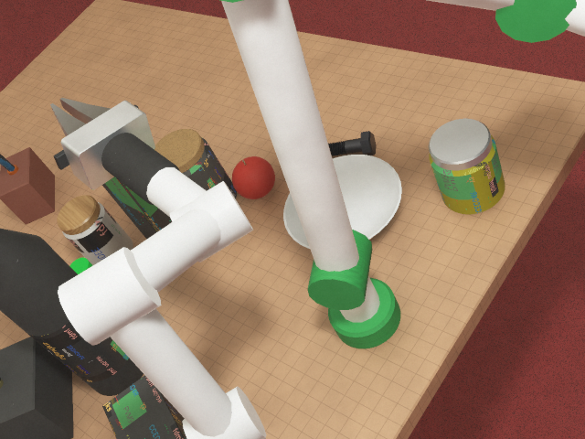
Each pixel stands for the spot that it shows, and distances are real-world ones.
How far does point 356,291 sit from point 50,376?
0.430 m

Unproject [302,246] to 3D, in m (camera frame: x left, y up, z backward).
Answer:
(-0.013, -0.036, -1.030)

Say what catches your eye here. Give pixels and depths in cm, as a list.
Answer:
- bolt (355,145): 108.1 cm

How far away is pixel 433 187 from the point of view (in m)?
1.012

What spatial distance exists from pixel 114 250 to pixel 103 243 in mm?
23

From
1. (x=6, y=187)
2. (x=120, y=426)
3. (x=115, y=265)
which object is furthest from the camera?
(x=6, y=187)

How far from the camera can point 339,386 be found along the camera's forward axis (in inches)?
34.57

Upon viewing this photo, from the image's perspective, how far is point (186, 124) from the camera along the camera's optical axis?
1292mm

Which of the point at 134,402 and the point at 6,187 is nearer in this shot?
the point at 134,402

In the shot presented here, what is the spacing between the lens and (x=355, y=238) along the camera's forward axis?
0.831 m

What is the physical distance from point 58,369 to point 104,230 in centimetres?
20.1

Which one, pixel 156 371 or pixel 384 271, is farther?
pixel 384 271

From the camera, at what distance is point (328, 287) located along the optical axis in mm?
813

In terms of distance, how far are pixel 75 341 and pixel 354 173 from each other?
0.431 m

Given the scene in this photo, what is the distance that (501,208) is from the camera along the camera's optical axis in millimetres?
951

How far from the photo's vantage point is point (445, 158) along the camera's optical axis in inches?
35.48

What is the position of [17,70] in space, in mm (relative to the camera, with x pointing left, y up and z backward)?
(1102, 596, -3075)

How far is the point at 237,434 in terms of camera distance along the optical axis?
661 mm
